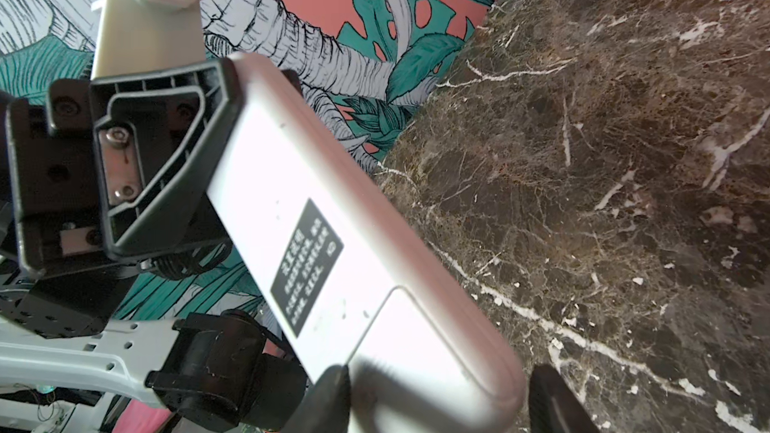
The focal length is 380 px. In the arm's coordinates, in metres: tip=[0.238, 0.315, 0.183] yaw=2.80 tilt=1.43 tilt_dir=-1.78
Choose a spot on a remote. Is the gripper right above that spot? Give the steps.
Remote: pixel (368, 283)
Going straight down, the gripper lands at: (432, 383)
Offset right in the image ~ 0.003 m
Offset up in the image ~ 0.013 m
Image right, in the arm's axes = (cos(yaw), sin(yaw)) = (cos(2.80), sin(2.80)) = (-0.942, 0.335)
Image up, in the arm's axes = (-sin(yaw), cos(yaw)) = (-0.335, -0.942)
Move = offset right * image right + offset up * image up = 0.003 * (-0.942, 0.335) + 0.013 * (-0.335, -0.942) = (-0.007, -0.011) m
Target = tip + move = (0.238, 0.315) + (-0.007, -0.011) = (0.231, 0.304) m
Distance to move = sqrt((-0.007)**2 + (-0.011)**2) = 0.013 m
Lined up (within 0.02 m)? 0.013 < 0.02, so yes
